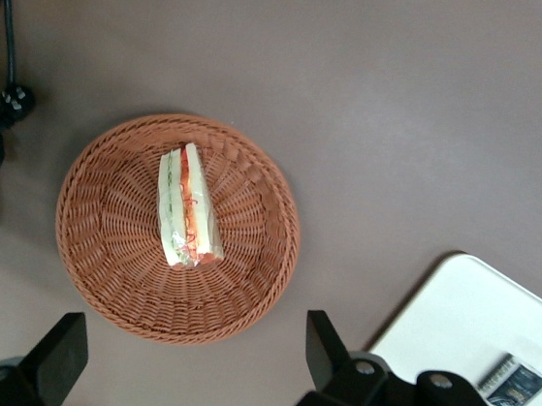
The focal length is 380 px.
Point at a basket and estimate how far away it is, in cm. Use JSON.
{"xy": [108, 276], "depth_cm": 49.9}
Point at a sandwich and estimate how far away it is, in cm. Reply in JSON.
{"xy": [186, 207], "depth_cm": 39.9}
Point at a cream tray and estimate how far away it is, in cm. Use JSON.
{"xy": [456, 315], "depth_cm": 53.0}
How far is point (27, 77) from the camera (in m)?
0.462
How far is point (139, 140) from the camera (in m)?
0.441
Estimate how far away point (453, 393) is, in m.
0.092
